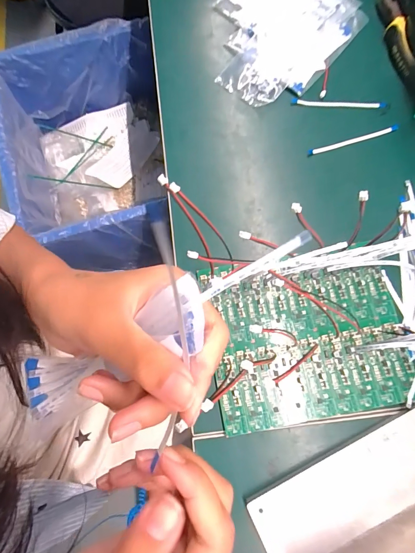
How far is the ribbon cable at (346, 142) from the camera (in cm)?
38.1
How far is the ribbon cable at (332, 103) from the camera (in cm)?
39.2
